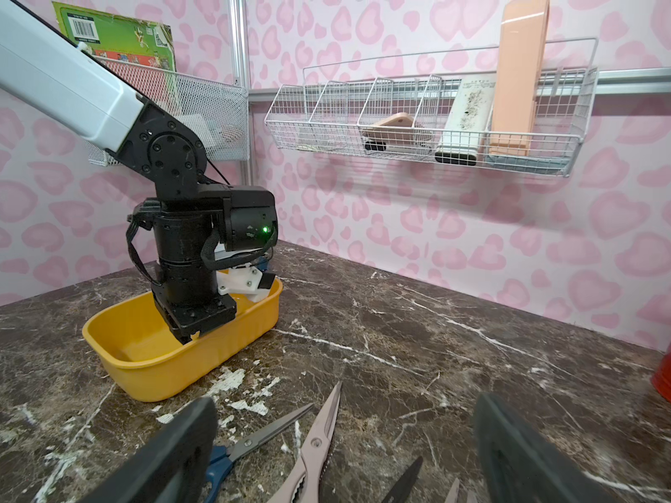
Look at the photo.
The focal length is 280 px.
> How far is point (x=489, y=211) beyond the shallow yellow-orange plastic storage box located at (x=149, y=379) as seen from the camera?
0.250 meters behind.
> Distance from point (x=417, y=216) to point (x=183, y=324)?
roughly 0.518 meters
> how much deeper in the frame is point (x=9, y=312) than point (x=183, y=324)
About 0.189 meters.
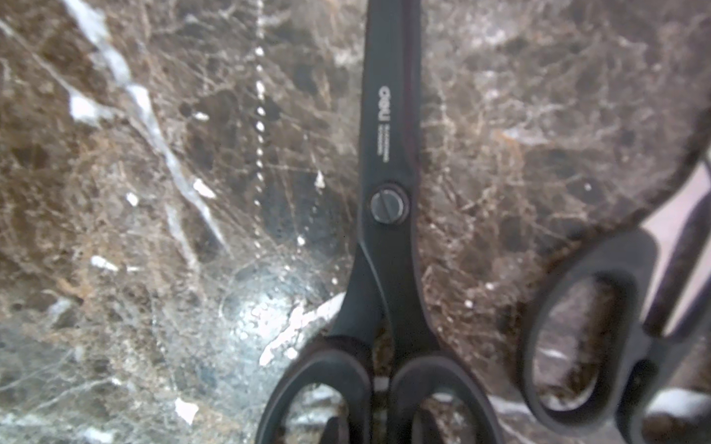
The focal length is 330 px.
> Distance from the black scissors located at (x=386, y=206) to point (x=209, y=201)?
roughly 0.047 meters
